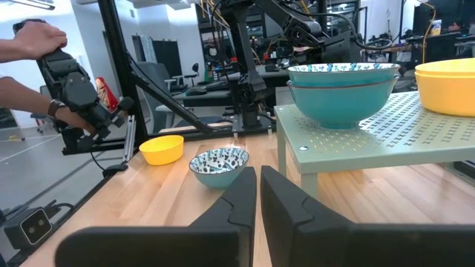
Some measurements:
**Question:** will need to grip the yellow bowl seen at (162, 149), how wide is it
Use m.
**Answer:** Maybe 0.10m.

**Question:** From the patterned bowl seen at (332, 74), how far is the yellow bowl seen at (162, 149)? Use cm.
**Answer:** About 48cm apart.

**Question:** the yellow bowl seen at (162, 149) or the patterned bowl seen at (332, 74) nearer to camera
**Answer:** Pretty sure it's the patterned bowl.

